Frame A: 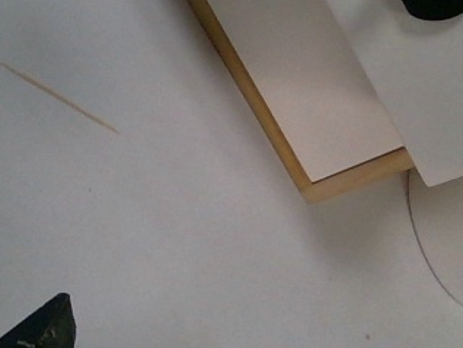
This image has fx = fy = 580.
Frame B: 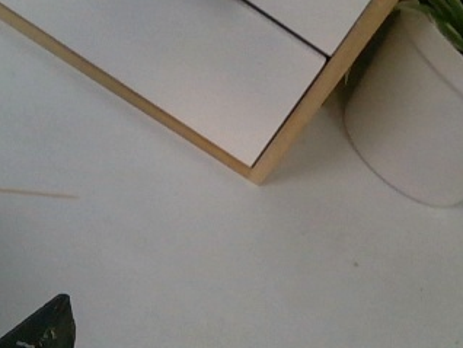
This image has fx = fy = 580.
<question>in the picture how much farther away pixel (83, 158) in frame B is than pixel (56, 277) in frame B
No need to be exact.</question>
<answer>~6 cm</answer>
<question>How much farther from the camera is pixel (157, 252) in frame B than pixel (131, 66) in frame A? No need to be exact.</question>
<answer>5 cm</answer>
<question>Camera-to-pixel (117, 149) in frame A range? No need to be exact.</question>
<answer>~27 cm</answer>
